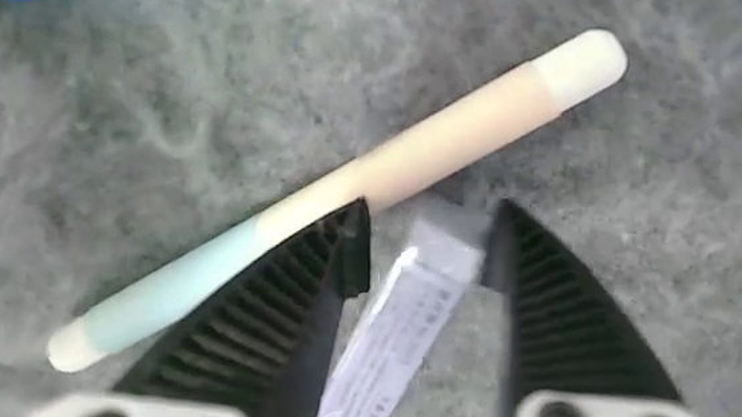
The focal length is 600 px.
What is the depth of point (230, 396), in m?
0.080
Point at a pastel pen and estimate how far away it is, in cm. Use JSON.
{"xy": [415, 151], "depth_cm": 12.0}
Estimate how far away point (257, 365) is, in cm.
8.7
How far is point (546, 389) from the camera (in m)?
0.083
